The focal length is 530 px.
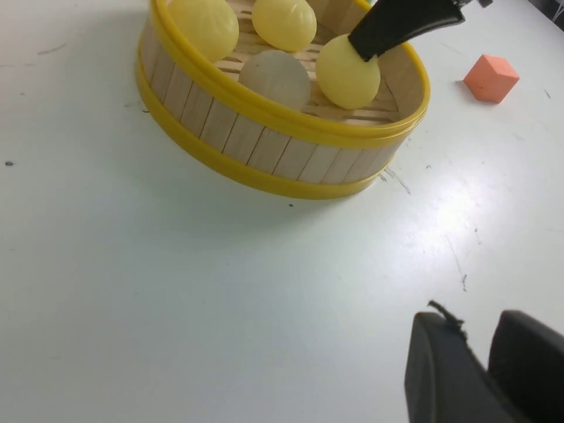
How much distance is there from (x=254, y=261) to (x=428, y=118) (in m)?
0.288

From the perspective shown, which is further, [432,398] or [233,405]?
[233,405]

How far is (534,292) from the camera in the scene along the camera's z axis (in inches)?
16.42

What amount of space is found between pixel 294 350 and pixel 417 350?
0.644ft

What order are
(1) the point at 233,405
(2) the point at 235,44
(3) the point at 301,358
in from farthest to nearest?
1. (2) the point at 235,44
2. (3) the point at 301,358
3. (1) the point at 233,405

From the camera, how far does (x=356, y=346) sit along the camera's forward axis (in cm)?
31.7

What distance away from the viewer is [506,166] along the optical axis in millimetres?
528

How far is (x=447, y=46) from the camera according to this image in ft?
2.190

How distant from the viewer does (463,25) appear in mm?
735

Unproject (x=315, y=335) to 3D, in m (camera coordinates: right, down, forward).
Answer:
(0.019, 0.073, 0.310)

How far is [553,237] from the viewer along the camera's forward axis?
0.478 meters

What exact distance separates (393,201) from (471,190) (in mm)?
95

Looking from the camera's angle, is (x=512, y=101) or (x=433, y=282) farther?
(x=512, y=101)

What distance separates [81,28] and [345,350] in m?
0.311

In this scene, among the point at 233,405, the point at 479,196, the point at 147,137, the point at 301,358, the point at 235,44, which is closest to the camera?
the point at 233,405

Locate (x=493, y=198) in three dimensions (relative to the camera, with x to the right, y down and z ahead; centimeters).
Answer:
(18.9, -1.2, 48.3)

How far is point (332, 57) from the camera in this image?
41.2 cm

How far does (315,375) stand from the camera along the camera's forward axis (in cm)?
29.3

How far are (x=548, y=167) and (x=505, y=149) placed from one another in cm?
5.1

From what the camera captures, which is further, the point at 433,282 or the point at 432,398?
the point at 433,282

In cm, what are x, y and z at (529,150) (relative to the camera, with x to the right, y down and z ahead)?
(25.9, -6.4, 56.8)

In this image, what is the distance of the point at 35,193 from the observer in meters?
0.298

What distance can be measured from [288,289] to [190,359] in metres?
0.080
